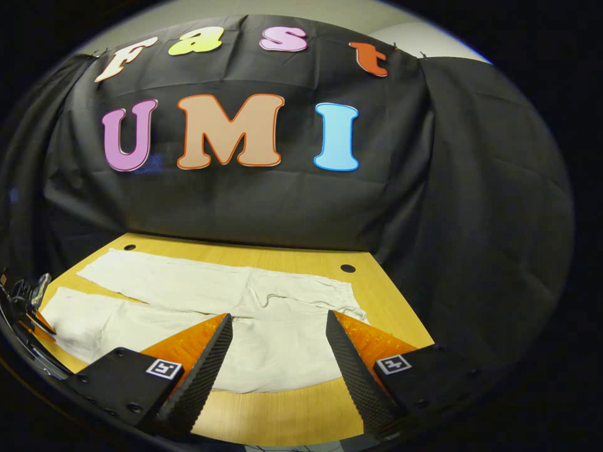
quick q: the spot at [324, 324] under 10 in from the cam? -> nope
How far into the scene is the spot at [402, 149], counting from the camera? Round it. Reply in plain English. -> Relative to the camera, the spot at [402, 149] sits at a depth of 25 in.
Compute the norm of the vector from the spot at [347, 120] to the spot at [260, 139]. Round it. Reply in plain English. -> distance from the spot at [347, 120] to the spot at [260, 139] is roughly 12 in
